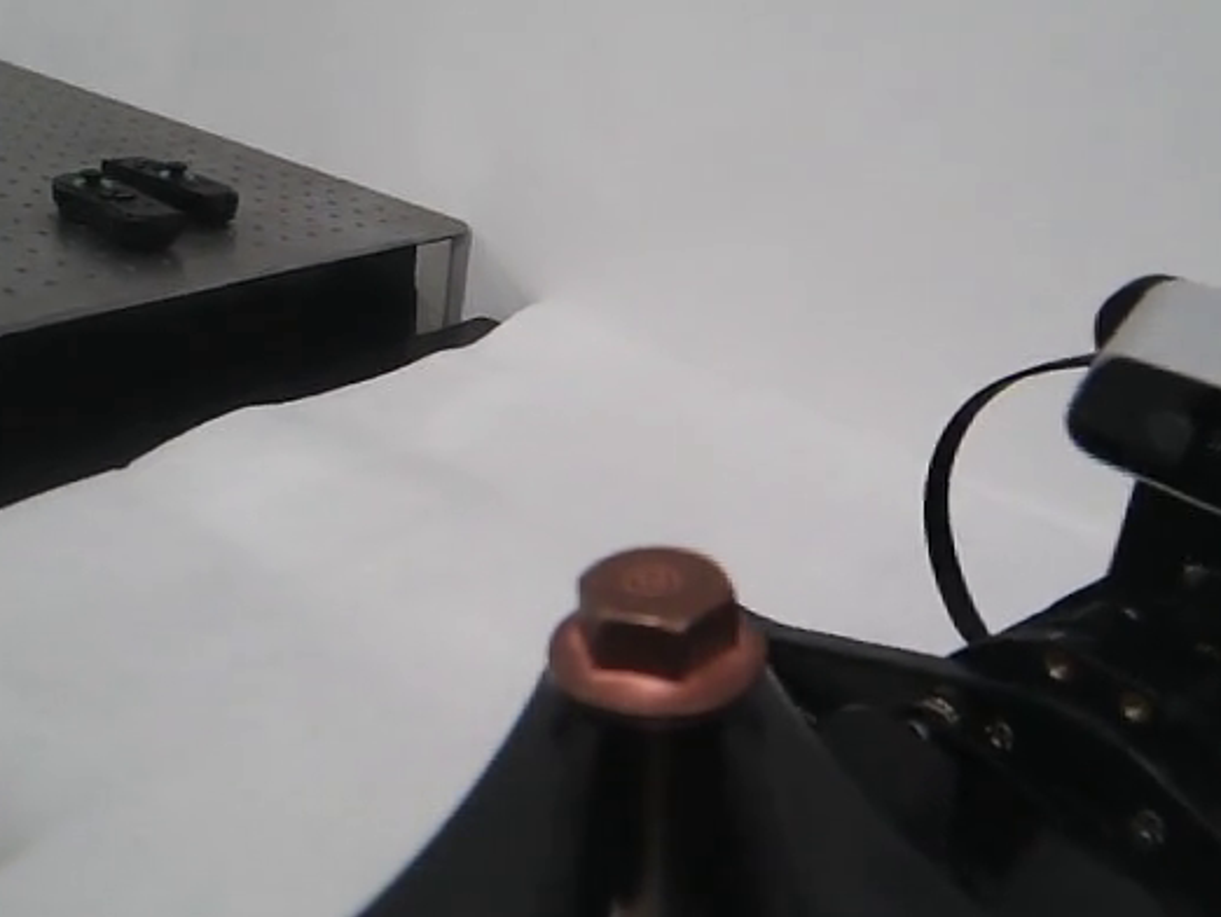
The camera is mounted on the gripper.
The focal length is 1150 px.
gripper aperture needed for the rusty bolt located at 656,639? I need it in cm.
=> approximately 1.8 centimetres
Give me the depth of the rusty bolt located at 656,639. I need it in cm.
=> approximately 9.3 centimetres
